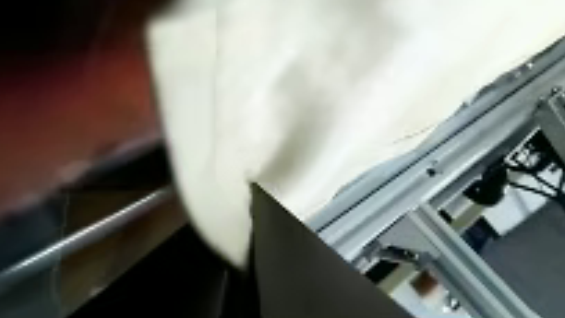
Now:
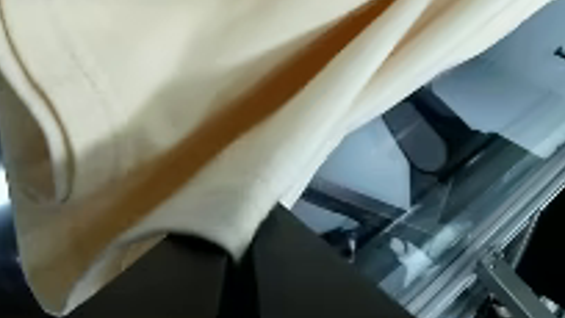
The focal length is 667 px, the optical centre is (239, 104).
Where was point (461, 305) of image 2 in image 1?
[482, 158]
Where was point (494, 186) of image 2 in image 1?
out of view
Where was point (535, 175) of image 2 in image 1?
out of view
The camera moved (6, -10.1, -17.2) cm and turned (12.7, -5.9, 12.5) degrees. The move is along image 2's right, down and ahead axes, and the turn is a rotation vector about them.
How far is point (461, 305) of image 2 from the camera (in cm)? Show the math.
Same point in image 1: (482, 158)
Lens distortion: small
Corrected for the turn = (482, 158) rotated by (-12.7, 5.9, -12.5) degrees = (597, 249)
Parallax in x = 597 - 461 = 136 px
Pixels from centre = 597 - 239 = 358 px
Depth = (focal length * move right - pixels from centre * move ahead) / parallax = (667 * 6 - 358 * (-17.2)) / 136 = (4002 - (-6157.6)) / 136 = 10159.6 / 136 = 74.7 cm
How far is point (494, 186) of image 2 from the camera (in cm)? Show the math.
Same point in image 1: out of view, so can't triangulate
Depth ~ 60.3 cm
